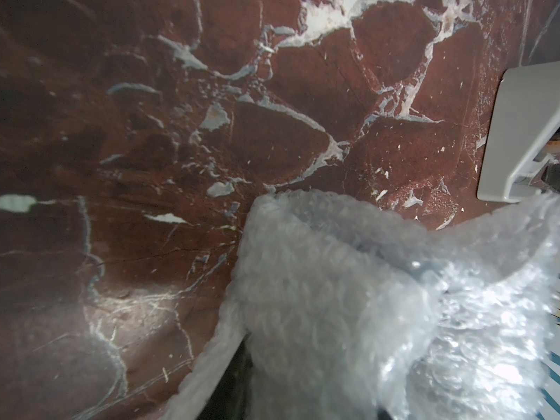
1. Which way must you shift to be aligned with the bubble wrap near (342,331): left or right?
Right.
